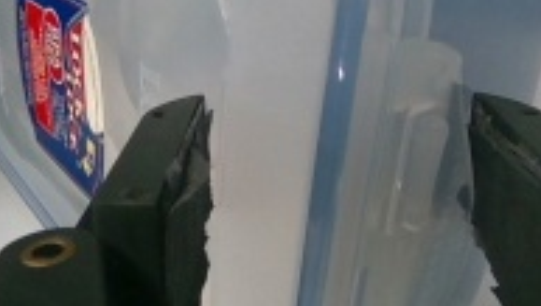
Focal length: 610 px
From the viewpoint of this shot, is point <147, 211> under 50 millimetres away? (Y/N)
N.

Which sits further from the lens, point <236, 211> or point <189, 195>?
Point <236, 211>.

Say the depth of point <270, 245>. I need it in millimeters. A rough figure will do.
Around 97 millimetres.

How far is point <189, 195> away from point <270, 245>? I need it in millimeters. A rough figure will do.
Around 22 millimetres.

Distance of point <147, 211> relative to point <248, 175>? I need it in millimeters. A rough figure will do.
Around 32 millimetres.

